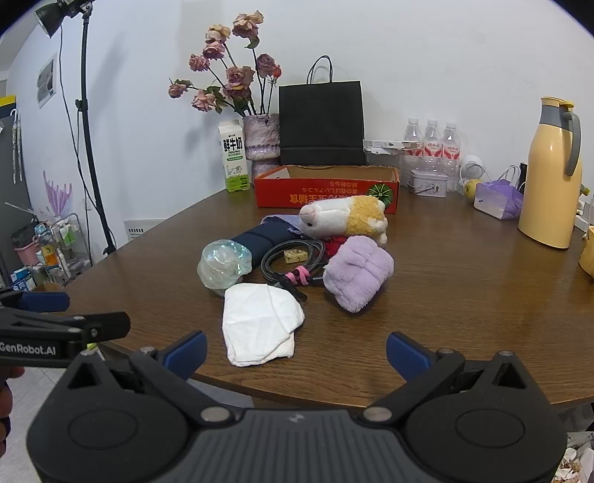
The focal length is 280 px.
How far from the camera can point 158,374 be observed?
2.68 inches

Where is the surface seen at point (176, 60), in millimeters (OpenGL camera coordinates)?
(-499, 851, -813)

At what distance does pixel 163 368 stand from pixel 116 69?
155.4 cm

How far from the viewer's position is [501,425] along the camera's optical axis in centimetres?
4.1

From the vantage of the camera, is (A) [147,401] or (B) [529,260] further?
(B) [529,260]

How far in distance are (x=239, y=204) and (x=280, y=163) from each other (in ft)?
0.820

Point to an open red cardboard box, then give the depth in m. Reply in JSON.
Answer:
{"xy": [322, 189], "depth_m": 0.581}

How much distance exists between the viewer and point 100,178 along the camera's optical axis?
1214 mm

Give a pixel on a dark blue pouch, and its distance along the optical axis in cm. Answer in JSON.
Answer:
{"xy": [260, 238], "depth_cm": 40.5}

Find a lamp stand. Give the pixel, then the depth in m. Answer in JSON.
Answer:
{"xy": [88, 140], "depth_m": 0.682}

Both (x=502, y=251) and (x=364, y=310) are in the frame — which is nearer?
(x=364, y=310)

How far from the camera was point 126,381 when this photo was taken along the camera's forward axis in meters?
0.071

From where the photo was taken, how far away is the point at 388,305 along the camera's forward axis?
29.1cm

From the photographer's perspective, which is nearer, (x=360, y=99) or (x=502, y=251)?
(x=502, y=251)

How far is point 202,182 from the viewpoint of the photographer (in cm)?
105.5

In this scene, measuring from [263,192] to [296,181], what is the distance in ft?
0.284

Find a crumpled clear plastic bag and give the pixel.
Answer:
[222, 267]

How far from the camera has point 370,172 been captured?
0.740 m

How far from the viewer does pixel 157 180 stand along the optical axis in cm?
111.2

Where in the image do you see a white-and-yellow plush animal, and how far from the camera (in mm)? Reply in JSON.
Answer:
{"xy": [345, 217], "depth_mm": 347}

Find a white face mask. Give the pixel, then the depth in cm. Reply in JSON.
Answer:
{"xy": [260, 323], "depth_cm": 26.1}

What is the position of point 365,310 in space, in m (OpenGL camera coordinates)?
(0.072, -0.046, -0.287)

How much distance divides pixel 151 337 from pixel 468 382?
0.954 ft
